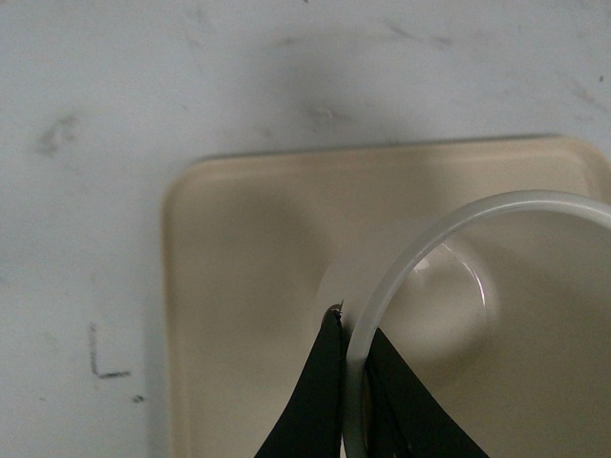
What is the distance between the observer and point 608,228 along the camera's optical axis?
0.09m

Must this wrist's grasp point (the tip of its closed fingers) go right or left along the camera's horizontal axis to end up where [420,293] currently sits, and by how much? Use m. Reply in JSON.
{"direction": "right", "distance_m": 0.042}

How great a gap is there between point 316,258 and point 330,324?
13.7cm

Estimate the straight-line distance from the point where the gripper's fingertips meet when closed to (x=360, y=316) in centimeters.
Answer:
2.0

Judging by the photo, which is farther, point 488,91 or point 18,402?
point 488,91

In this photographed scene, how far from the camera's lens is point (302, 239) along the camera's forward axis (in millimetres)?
229

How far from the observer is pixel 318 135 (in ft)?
0.81

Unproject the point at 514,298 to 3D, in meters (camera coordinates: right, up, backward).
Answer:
(0.084, -0.026, -0.153)

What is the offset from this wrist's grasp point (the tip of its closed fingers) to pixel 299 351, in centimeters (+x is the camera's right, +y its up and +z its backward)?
(-1.2, -4.4, -11.2)

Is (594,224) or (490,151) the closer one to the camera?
(594,224)

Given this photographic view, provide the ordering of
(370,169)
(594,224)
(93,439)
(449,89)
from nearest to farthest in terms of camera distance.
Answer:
1. (594,224)
2. (93,439)
3. (370,169)
4. (449,89)

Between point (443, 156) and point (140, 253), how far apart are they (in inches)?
7.80

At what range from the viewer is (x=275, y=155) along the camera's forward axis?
24.1 centimetres

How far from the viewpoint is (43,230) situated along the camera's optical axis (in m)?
0.22

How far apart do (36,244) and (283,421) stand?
214 millimetres

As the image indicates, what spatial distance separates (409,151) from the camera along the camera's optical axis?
0.803ft

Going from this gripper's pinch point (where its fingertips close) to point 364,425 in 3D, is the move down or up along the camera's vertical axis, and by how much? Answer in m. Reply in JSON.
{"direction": "down", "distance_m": 0.019}

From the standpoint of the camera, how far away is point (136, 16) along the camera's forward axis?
0.26 meters

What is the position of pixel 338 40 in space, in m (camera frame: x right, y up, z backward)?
(0.023, 0.137, -0.267)

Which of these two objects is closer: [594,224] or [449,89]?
[594,224]

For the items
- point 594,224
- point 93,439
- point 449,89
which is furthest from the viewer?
point 449,89

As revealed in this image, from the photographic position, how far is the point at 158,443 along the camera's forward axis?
0.20 metres

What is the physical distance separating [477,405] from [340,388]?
0.11m

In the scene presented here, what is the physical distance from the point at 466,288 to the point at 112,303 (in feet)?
0.60

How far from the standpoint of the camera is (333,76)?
0.852 feet

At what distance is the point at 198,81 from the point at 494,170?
20.4 cm

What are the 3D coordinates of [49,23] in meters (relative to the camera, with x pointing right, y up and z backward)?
(-0.169, 0.139, -0.248)
